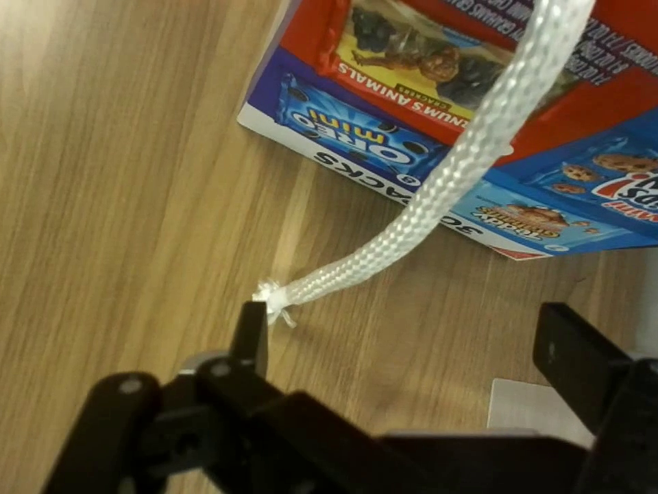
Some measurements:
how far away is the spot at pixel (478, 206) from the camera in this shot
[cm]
30.8 cm
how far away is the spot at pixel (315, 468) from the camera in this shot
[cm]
7.9 cm
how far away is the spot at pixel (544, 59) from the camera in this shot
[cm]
13.0 cm
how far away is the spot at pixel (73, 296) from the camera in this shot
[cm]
28.8 cm
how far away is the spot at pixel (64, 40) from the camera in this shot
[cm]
29.4 cm
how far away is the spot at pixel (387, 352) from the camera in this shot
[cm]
36.2 cm
